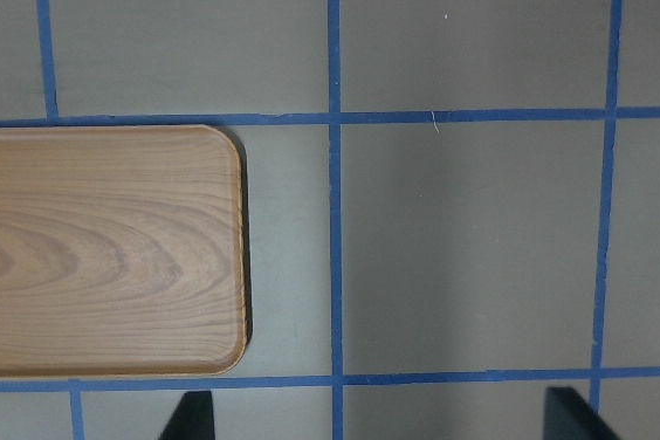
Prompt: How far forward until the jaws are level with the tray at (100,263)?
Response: 0.322 m

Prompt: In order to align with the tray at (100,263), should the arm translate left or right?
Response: left

